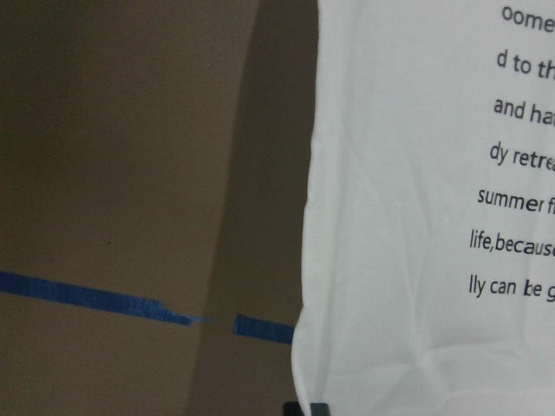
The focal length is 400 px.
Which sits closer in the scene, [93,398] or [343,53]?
[343,53]

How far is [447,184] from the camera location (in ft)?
0.722

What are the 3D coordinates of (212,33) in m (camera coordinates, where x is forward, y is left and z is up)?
(0.220, 0.036, 0.097)

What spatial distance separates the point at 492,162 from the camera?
22.2 cm

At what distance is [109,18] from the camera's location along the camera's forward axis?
0.213 m

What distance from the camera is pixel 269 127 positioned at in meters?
0.231

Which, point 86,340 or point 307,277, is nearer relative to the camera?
point 307,277

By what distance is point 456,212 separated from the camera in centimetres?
22.2

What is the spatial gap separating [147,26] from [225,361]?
0.194 metres

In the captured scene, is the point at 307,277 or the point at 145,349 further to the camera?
the point at 145,349

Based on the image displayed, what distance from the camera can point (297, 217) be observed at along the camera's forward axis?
24.0 cm

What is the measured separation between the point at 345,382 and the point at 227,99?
0.166 m

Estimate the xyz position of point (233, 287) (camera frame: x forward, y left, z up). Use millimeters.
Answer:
(237, 26, -45)

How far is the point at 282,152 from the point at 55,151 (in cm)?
12.4

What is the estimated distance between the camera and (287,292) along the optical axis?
243 millimetres

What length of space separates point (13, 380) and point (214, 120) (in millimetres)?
184

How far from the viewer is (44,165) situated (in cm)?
21.8

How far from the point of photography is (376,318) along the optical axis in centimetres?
21.7

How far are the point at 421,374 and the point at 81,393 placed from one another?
0.635ft

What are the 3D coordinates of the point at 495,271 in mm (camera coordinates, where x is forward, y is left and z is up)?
(226, -122, -34)

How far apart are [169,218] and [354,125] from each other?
114 millimetres
